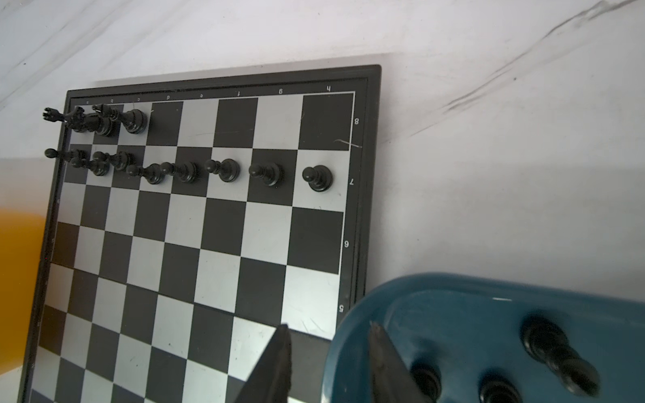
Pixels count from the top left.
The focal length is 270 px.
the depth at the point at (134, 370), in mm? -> 220 millimetres or so.
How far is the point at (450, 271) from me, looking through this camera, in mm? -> Depth: 163 millimetres.
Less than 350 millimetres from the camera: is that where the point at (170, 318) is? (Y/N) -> Y
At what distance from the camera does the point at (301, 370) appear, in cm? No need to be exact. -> 17 centimetres from the camera.
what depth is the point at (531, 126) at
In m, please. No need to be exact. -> I'd estimate 0.15 metres.
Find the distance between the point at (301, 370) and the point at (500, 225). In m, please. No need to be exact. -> About 0.14 metres apart.
